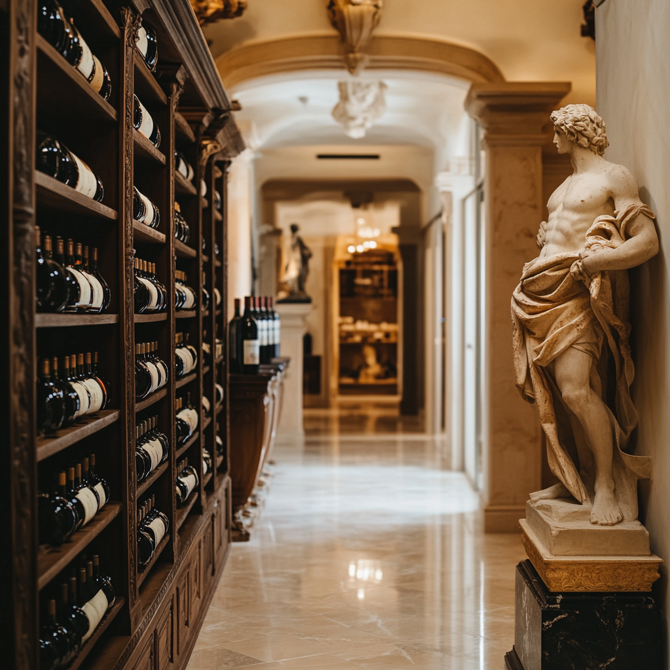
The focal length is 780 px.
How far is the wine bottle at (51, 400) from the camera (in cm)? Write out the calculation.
Opposite edges: (48, 359), (48, 434)
Real size ≈ 17.7 cm
Apparent size = 434 - 359 = 75 px
Distance from the camera = focal length × real size / apparent size = 780 × 17.7 / 75 = 184.1 cm
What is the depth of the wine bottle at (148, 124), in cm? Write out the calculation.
Opposite edges: (133, 97), (160, 141)
Real size ≈ 18.8 cm
Apparent size = √((160 - 133)² + (141 - 97)²) = 52 px
Distance from the camera = focal length × real size / apparent size = 780 × 18.8 / 52 = 282.0 cm
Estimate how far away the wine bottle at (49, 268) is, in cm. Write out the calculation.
Opposite edges: (38, 226), (39, 311)
Real size ≈ 20.3 cm
Apparent size = √((39 - 38)² + (311 - 226)²) = 85 px
Distance from the camera = focal length × real size / apparent size = 780 × 20.3 / 85 = 186.3 cm
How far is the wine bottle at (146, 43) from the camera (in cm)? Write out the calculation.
Opposite edges: (146, 22), (149, 69)
Real size ≈ 17.0 cm
Apparent size = √((149 - 146)² + (69 - 22)²) = 47 px
Distance from the camera = focal length × real size / apparent size = 780 × 17.0 / 47 = 282.1 cm
